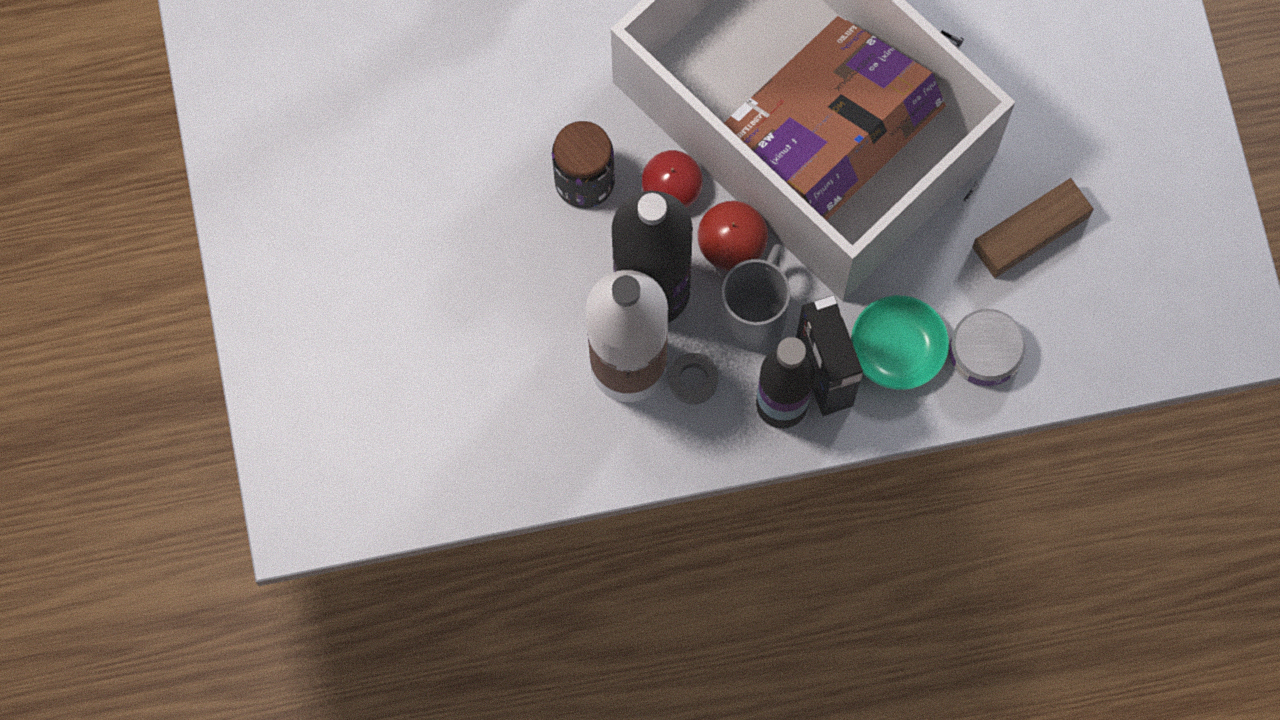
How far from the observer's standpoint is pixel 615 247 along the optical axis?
9.921ft

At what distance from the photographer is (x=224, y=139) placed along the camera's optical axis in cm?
329.9

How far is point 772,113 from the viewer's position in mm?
3223

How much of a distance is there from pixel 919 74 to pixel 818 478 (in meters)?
0.86

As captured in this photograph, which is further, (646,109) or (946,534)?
(946,534)

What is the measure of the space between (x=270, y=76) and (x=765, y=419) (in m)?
0.72

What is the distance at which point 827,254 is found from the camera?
314.5cm

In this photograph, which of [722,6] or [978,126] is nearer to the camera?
[978,126]

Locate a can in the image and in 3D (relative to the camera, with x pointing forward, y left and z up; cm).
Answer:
(987,347), at (319.2, -39.6, 1.4)

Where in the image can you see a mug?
[755,302]

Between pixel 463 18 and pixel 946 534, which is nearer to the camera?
pixel 463 18

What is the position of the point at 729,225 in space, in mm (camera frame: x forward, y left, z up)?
(3190, -102, 153)

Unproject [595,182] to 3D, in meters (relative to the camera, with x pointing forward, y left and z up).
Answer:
(3.187, 0.051, 0.202)

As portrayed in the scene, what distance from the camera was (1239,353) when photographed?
126.98 inches

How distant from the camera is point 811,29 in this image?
3327 millimetres

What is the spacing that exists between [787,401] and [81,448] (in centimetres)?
124.7

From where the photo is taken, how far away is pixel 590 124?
317.4 cm

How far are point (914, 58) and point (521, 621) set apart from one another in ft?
3.41

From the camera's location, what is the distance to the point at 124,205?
13.089ft
